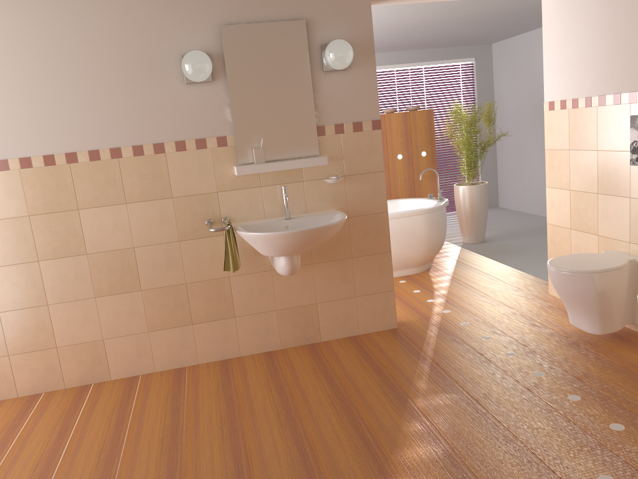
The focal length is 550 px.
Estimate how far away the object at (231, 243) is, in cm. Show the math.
Edge pixels: (230, 223), (229, 271)
Actual span ~ 28.5 cm
Apparent span = sqrt((230 - 229)**2 + (271 - 223)**2) = 48 px
Depth = focal length * actual span / apparent span = 550 * 28.5 / 48 = 326.6 cm
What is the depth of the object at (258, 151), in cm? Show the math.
Edge pixels: (262, 138), (264, 163)
Actual span ~ 14.7 cm
Apparent span = sqrt((264 - 262)**2 + (163 - 138)**2) = 25 px
Depth = focal length * actual span / apparent span = 550 * 14.7 / 25 = 323.4 cm
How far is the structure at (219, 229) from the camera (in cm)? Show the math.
Edge pixels: (207, 225), (230, 223)
Actual span ~ 13.7 cm
Apparent span = sqrt((230 - 207)**2 + (225 - 223)**2) = 23 px
Depth = focal length * actual span / apparent span = 550 * 13.7 / 23 = 327.6 cm
